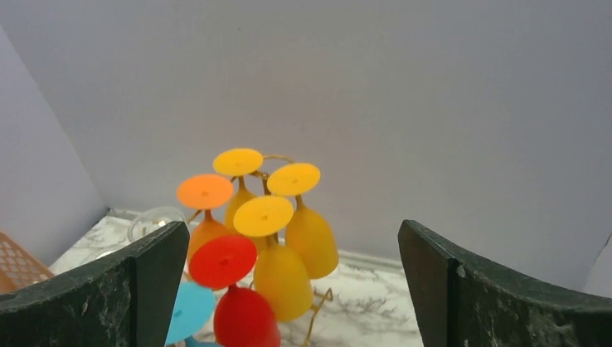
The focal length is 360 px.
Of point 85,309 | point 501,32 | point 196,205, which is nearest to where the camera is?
point 85,309

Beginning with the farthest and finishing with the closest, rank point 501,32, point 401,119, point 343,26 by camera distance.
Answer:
point 401,119 > point 343,26 > point 501,32

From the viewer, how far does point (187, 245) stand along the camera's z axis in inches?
5.82

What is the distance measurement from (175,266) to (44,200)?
3.163 feet

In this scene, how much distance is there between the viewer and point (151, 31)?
0.67m

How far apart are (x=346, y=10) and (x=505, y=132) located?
1.036ft

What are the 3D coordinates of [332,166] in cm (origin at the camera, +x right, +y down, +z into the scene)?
(5.2, -1.4, 71.7)

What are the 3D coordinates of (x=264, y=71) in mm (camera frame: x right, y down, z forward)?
(-73, -180, 643)

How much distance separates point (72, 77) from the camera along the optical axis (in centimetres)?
79.9

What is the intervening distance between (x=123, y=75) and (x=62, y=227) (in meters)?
0.47

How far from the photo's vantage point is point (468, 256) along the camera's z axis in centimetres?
10.3

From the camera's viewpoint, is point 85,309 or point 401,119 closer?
point 85,309

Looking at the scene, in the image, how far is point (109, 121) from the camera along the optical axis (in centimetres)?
84.3

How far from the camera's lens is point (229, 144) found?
76.7 centimetres

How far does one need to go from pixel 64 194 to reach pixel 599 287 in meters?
1.20

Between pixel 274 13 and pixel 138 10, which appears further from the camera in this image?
pixel 138 10

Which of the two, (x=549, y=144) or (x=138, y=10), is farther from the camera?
(x=138, y=10)

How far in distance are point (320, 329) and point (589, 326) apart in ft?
2.25

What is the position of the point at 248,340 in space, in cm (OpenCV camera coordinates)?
(-6.9, 20.0, 42.5)

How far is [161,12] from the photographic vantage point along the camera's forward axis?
0.64m

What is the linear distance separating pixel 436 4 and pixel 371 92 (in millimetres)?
160

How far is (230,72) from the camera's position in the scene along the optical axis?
66.7 centimetres

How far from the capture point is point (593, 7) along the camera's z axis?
45.2 centimetres
